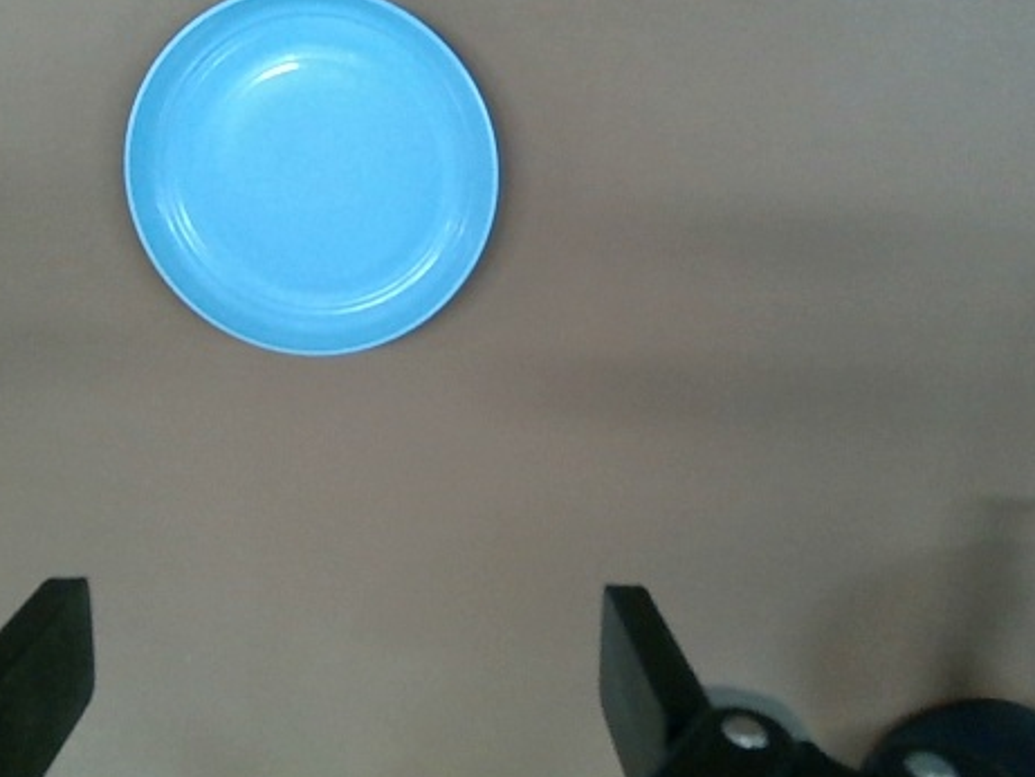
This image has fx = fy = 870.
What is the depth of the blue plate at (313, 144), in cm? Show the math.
Actual size ~ 19.9 cm
Opposite edges: (126, 169), (497, 169)
Size in the image = 497 - 126 = 371 px
Depth = focal length * actual size / size in the image = 870 * 19.9 / 371 = 46.7 cm
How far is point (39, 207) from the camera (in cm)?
49.5
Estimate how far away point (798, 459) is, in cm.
52.4
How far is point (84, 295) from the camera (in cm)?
50.9
